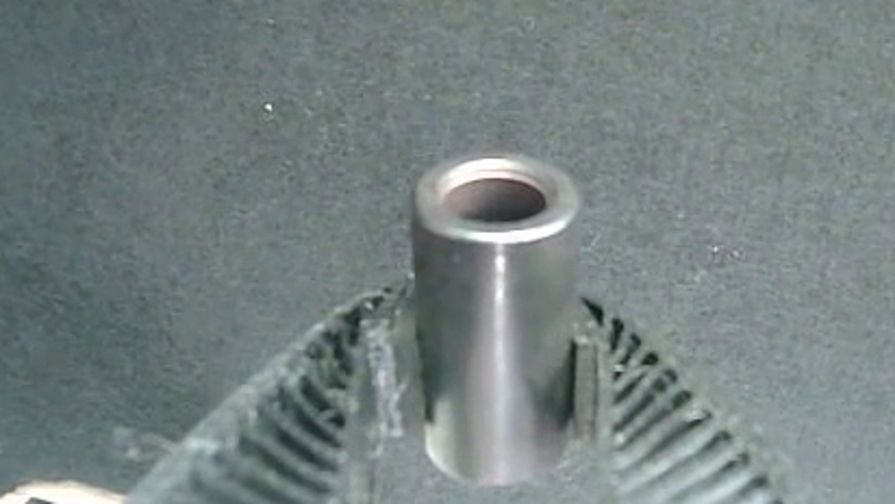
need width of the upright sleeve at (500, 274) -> 0.020 m.
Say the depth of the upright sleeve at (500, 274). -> 0.113 m.
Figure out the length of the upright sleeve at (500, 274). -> 0.042 m.
